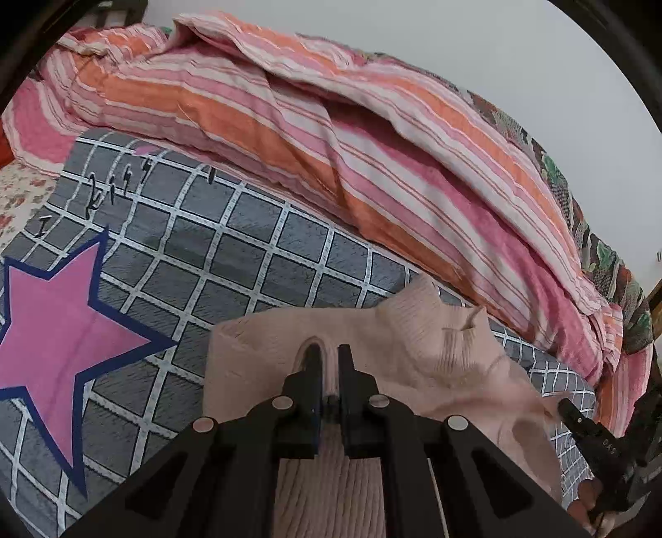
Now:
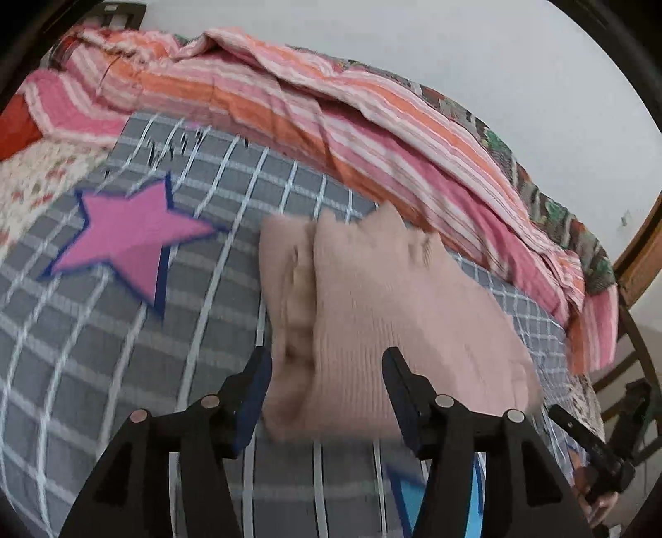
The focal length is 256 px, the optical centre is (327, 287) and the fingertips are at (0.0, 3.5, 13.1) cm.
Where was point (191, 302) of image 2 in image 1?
[114, 470]
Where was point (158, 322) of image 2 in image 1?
[82, 492]
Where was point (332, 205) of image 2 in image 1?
[339, 276]
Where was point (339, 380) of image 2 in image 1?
out of view
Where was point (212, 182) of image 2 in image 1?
[157, 246]
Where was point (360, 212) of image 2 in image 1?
[383, 288]
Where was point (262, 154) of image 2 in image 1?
[235, 191]
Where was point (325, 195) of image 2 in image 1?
[328, 259]
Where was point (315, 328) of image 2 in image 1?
out of view
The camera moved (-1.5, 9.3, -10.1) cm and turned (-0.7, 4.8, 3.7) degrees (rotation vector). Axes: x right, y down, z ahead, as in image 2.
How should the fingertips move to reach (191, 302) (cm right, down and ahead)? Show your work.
Same point in image 1: (114, 470)
Lens distortion: too large to triangulate
Depth ≈ 16.4 cm
Right of the camera ≈ -9.7 cm
Down from the camera ≈ 1.0 cm
From the fingertips = (right, down, depth) − fingertips = (-9.7, 1.0, 16.4) − (0.0, 3.5, 13.1) = (-9.7, -2.5, 3.3) cm
Is that point where the fingertips would close? no
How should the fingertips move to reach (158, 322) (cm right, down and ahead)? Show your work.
Same point in image 1: (82, 492)
Lens distortion: too large to triangulate
Depth ≈ 14.0 cm
Right of the camera ≈ -11.1 cm
Down from the camera ≈ 2.3 cm
From the fingertips = (right, down, depth) − fingertips = (-11.1, 2.3, 14.0) − (0.0, 3.5, 13.1) = (-11.1, -1.2, 0.9) cm
Is that point where the fingertips would close? no
